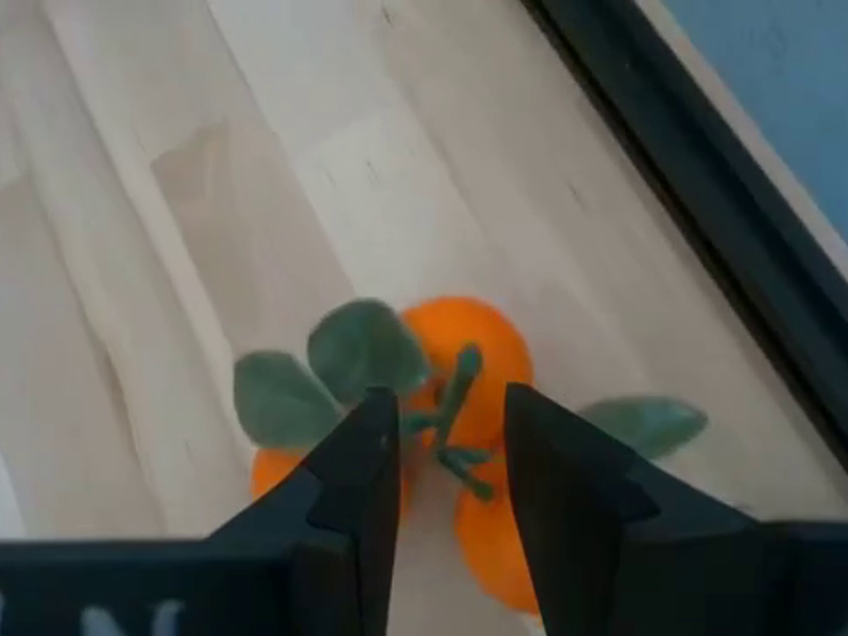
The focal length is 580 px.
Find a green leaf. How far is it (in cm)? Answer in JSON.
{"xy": [285, 407], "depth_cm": 14.6}
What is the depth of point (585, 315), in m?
0.176
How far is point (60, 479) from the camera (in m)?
0.200
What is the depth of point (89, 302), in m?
0.211
